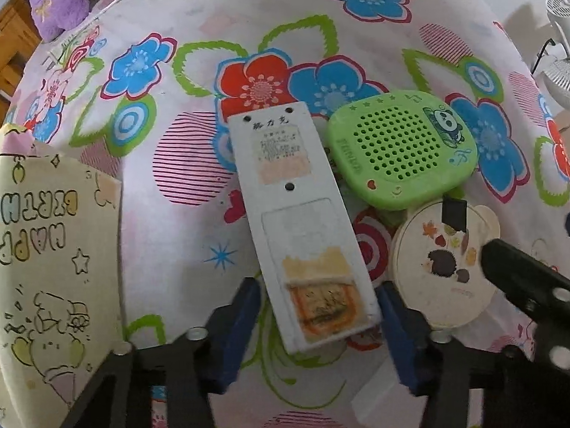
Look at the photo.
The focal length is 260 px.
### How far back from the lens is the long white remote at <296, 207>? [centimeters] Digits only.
11.6

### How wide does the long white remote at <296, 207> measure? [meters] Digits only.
0.043

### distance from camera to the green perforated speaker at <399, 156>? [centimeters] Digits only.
13.6

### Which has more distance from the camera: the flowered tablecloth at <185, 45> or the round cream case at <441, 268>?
flowered tablecloth

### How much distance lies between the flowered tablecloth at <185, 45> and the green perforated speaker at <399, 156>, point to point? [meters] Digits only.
0.189

